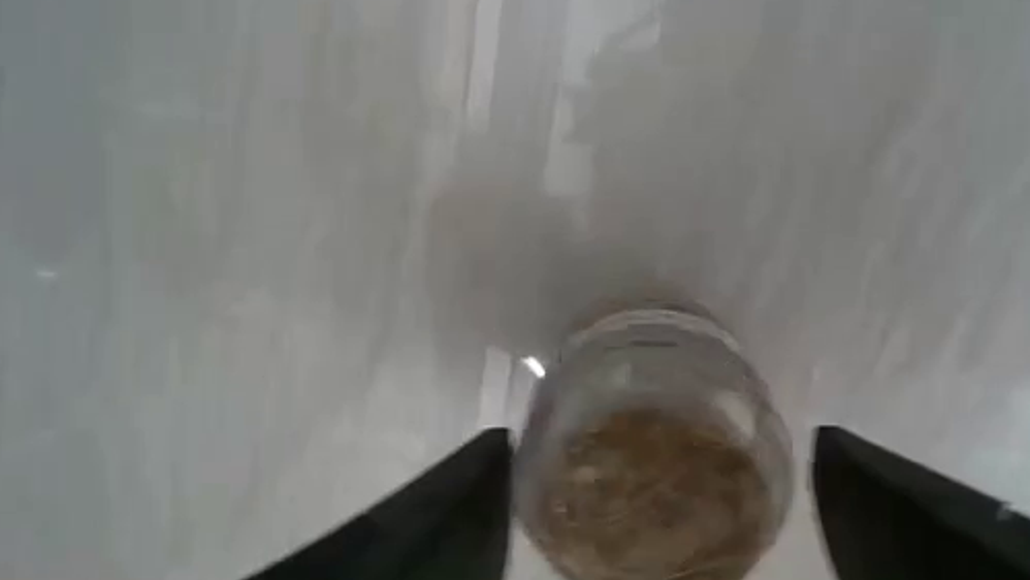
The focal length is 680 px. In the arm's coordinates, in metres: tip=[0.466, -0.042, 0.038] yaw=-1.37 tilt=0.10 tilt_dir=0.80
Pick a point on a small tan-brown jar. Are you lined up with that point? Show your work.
Small tan-brown jar: pixel (655, 459)
Going straight down, the gripper lands at: (670, 454)
Offset right in the image ≈ -0.003 m
Offset up in the image ≈ 0.006 m
Image right, in the arm's axes = (cos(yaw), sin(yaw)) = (cos(-1.37), sin(-1.37)) = (0.199, -0.980)
Image up, in the arm's axes = (-sin(yaw), cos(yaw)) = (0.980, 0.199)
Move = offset right × image right + offset up × image up = -0.003 × (0.199, -0.980) + 0.006 × (0.980, 0.199) = (0.005, 0.004) m
Goal = tip + move = (0.466, -0.042) + (0.005, 0.004) = (0.471, -0.038) m
Length of the move = √(0.005² + 0.004²) = 0.006 m
Lined up (within 0.02 m)? 0.006 < 0.02, so yes
